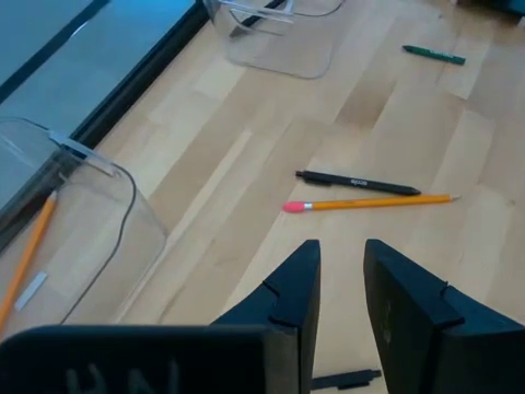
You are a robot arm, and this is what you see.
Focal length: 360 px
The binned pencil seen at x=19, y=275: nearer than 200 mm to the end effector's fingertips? No
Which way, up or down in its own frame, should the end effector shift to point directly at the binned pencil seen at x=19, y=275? Down
